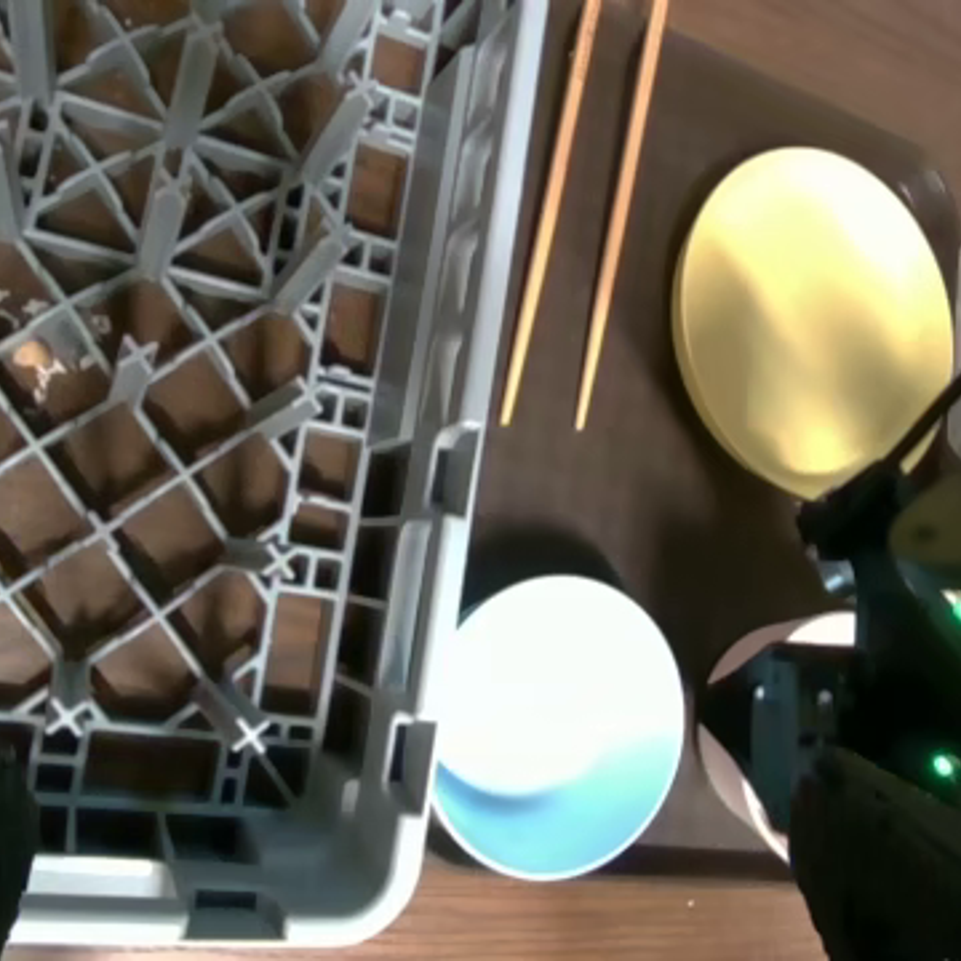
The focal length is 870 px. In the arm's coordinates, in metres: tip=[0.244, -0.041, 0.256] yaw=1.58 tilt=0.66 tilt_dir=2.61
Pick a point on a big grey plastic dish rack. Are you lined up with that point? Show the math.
Big grey plastic dish rack: at (278, 858)
Where the gripper would land if lowered vertically: (161, 630)
Error right in the picture ≈ 0.037 m
Error up in the picture ≈ -0.076 m
Picture right, in the arm's axes = (cos(yaw), sin(yaw)) = (cos(1.58), sin(1.58)) = (-0.009, 1.000)
Picture up, in the arm's axes = (-sin(yaw), cos(yaw)) = (-1.000, -0.009)
Move = error right × picture right + error up × picture up = 0.037 × (-0.009, 1.000) + (-0.076) × (-1.000, -0.009) = (0.076, 0.038) m
Target = tip + move = (0.244, -0.041) + (0.076, 0.038) = (0.320, -0.003) m
Length of the move = √(0.076² + 0.038²) = 0.085 m
Lined up (within 0.02 m)? 0.085 ≥ 0.02, so no
